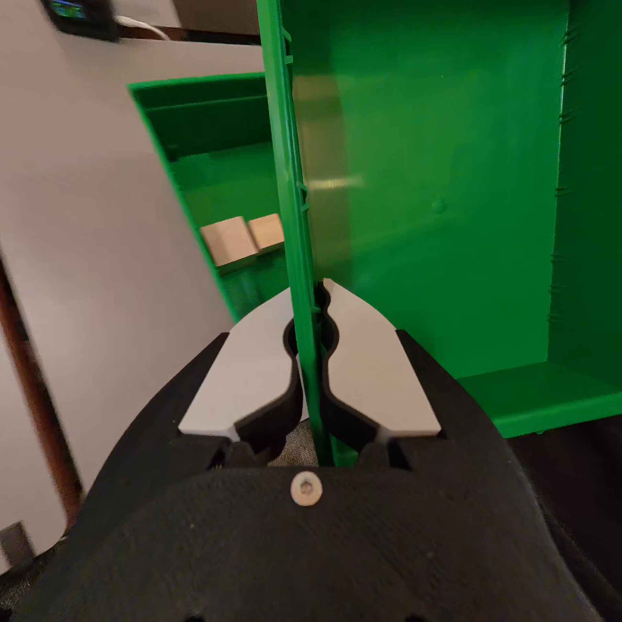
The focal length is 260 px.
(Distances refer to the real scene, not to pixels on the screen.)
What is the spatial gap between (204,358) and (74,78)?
472 millimetres

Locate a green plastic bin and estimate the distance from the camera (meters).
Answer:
[437,168], 0.174 meters

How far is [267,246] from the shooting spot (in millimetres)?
348

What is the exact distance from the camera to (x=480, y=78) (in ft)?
0.538

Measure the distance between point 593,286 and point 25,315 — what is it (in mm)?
512

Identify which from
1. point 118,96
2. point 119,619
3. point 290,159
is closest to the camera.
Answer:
point 119,619

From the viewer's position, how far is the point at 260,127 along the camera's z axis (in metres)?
0.369

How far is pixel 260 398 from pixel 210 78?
0.361 m

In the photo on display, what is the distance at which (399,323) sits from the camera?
0.192 metres

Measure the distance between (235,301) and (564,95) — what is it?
0.354 meters

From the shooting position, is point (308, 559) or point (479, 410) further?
point (479, 410)

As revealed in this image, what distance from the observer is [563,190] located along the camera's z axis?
178 mm

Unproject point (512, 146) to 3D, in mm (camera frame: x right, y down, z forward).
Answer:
(134, -109, 174)

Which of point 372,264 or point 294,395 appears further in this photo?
point 372,264

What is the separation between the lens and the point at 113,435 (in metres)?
0.301

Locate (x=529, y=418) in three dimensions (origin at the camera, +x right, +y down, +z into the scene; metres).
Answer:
(0.132, 0.065, 0.158)

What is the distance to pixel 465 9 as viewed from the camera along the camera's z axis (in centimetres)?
15.6

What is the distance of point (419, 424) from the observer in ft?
0.212
